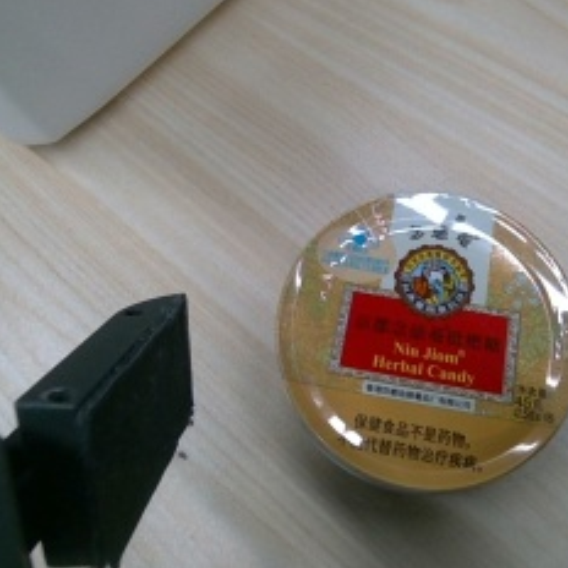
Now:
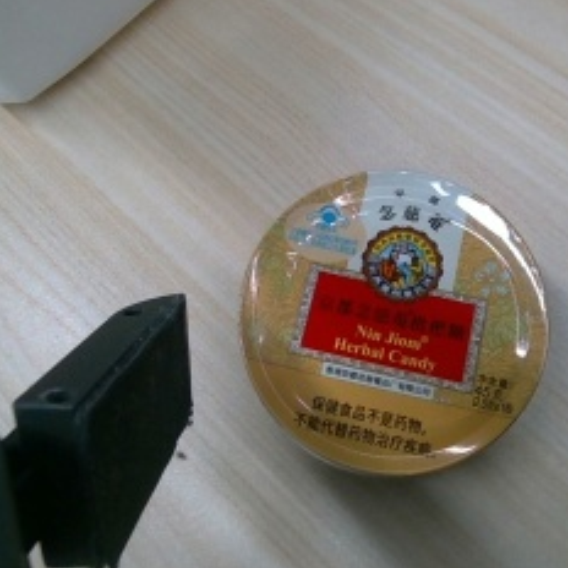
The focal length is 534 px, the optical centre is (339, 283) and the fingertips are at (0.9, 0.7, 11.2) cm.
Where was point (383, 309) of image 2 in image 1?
[418, 326]
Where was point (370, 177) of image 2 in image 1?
[397, 199]
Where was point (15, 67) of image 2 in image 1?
[42, 105]
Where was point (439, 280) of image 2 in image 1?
[471, 295]
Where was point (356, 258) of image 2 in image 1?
[388, 277]
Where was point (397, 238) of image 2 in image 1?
[428, 256]
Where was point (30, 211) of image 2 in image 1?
[58, 248]
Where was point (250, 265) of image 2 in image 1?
[284, 289]
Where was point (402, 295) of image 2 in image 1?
[436, 311]
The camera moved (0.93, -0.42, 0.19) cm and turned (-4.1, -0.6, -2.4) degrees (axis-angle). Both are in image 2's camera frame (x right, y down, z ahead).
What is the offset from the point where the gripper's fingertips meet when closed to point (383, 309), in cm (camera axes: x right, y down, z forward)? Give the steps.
Same point in image 1: (418, 326)
Lens distortion: small
With the camera's turn undone = (418, 326) rotated by (4.1, 0.6, 2.4) degrees = (422, 291)
Shift in x = 422 − 383 = 39 px
Pixels from centre = 422 − 339 = 83 px
Depth = (focal length × move right − pixels from centre × move ahead) / shift = (534 × 0.93 − 83 × 0.19) / 39 = (496.62 − 15.77) / 39 = 480.85 / 39 = 12.3 cm
Right of the camera = (x − centre x) × depth / focal length = (383 − 339) × 12.3 / 534 = 1.0 cm
Down from the camera = (y − centre y) × depth / focal length = (309 − 283) × 12.3 / 534 = 0.6 cm
From the fingertips = (right, down, depth) − fingertips = (1.0, 0.6, 12.3) − (0.9, 0.7, 11.2) = (0.1, -0.1, 1.1) cm
If I closed now, would that point be between the fingertips? maybe
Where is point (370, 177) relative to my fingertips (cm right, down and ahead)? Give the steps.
Same point in image 1: (397, 199)
Lens distortion: small
With the camera's turn undone = (397, 199) rotated by (4.1, 0.6, 2.4) degrees = (408, 162)
Shift in x = 408 − 370 = 38 px
Pixels from centre = 408 − 339 = 69 px
Depth = (focal length × move right − pixels from centre × move ahead) / shift = (534 × 0.93 − 69 × 0.19) / 38 = (496.62 − 13.11) / 38 = 483.51 / 38 = 12.7 cm
Right of the camera = (x − centre x) × depth / focal length = (370 − 339) × 12.7 / 534 = 0.7 cm
Down from the camera = (y − centre y) × depth / focal length = (177 − 283) × 12.7 / 534 = -2.5 cm
From the fingertips = (right, down, depth) − fingertips = (0.7, -2.5, 12.7) − (0.9, 0.7, 11.2) = (-0.2, -3.2, 1.5) cm
If I closed now, would that point be between the fingertips? no
